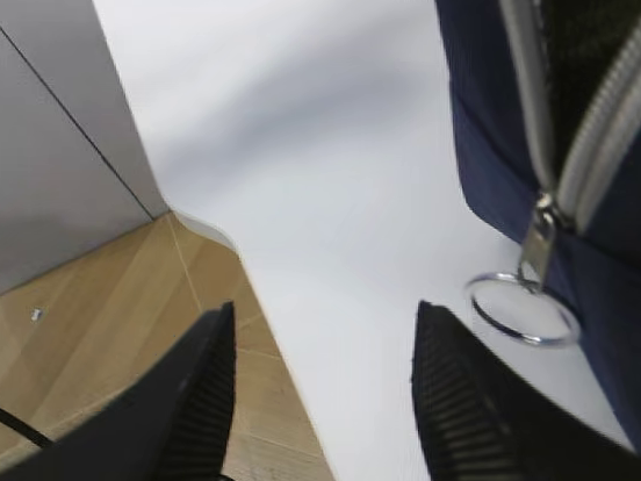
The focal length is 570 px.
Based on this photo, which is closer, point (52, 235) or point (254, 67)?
point (254, 67)

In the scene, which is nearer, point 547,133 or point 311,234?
point 547,133

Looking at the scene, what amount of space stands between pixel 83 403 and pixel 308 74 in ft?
3.427

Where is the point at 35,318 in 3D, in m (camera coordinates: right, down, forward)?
(-0.666, 0.183, 1.357)

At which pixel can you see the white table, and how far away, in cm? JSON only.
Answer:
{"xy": [336, 140], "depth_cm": 30.6}

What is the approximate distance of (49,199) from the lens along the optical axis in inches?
51.02

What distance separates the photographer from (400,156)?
0.287 m

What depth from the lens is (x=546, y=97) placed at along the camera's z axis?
0.338 ft

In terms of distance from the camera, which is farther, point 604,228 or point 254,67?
point 254,67

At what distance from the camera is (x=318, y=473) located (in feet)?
3.142

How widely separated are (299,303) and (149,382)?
0.162 meters

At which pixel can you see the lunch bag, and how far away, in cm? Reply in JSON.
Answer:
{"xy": [639, 257], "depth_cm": 10.7}

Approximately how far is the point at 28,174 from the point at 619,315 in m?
1.318

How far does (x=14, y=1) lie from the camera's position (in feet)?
3.233

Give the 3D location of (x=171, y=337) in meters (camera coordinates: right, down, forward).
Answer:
(-0.313, 0.203, 1.210)

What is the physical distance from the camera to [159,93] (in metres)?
0.377

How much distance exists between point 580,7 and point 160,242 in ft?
4.458

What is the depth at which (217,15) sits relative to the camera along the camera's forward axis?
420 mm

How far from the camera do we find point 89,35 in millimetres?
1072
